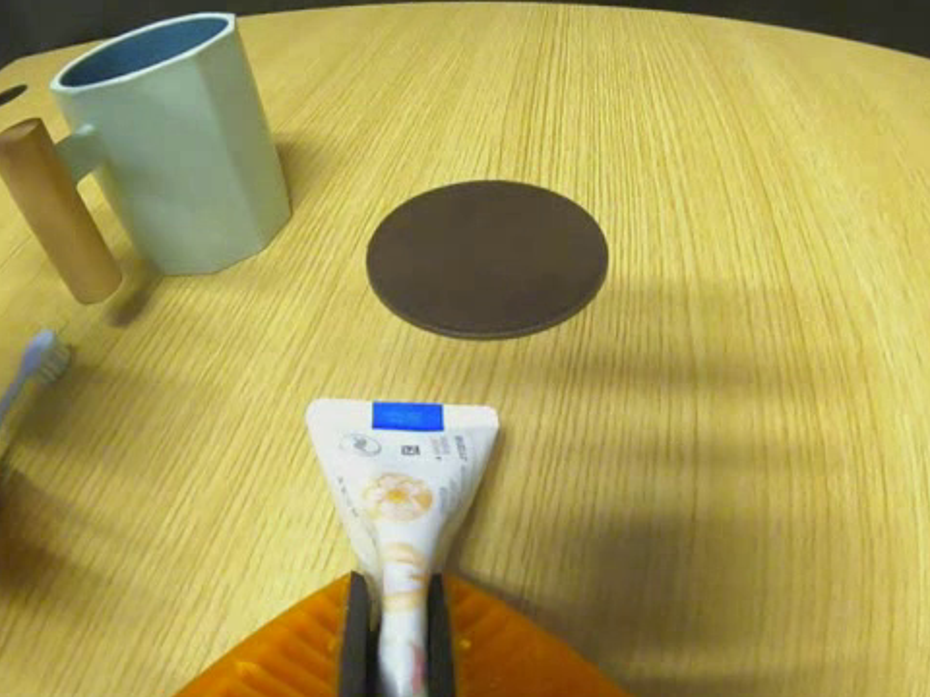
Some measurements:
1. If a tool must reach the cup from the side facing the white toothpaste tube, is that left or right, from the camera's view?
right
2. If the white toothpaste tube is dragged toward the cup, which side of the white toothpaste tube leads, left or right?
left
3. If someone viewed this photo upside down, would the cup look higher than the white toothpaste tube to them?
no
